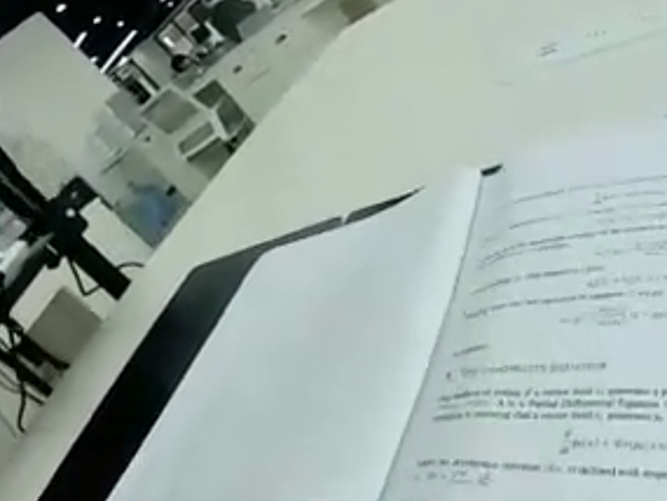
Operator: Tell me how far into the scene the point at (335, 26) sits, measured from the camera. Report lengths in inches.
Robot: It's 101.3in away.
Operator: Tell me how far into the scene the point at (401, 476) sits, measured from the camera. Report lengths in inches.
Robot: It's 5.6in away.
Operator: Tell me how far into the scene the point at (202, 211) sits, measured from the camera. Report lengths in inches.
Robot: It's 22.8in away.
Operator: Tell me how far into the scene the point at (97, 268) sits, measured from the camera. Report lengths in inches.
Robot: It's 23.4in away.
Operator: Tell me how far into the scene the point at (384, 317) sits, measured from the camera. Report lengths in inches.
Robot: It's 8.3in away.
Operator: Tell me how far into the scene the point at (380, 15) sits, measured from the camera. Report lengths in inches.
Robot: It's 33.8in away.
